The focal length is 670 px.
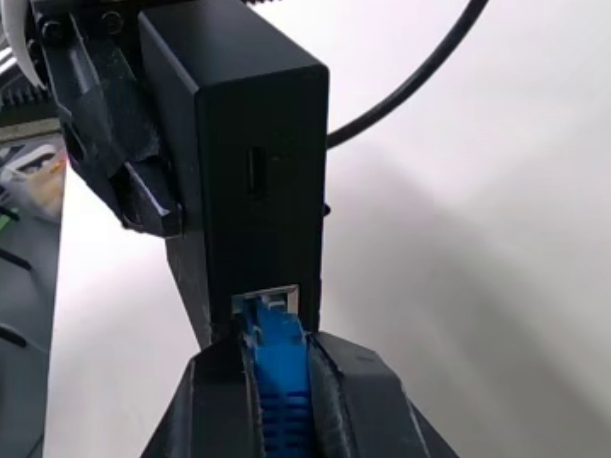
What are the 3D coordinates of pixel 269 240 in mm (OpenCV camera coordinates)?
(-6, 2, 104)

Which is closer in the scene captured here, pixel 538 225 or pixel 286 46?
pixel 286 46

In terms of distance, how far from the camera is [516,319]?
24.5 cm

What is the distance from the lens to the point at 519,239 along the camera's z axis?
0.27 m

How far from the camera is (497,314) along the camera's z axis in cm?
25.0

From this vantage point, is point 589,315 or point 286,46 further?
point 589,315

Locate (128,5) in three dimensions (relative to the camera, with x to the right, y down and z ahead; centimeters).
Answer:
(-3.6, -4.5, 13.6)

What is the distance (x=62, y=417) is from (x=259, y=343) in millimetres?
266

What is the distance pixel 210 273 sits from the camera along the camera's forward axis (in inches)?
4.05

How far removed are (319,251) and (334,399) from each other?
37mm

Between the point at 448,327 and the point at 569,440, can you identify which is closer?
the point at 569,440

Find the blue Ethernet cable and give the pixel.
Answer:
[279, 382]

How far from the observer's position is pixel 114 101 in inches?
4.39

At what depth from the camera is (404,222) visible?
0.31 metres

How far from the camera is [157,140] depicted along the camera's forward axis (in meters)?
0.11

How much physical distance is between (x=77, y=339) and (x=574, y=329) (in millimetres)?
253

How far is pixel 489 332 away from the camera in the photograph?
0.25 metres

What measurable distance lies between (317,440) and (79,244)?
39.6cm
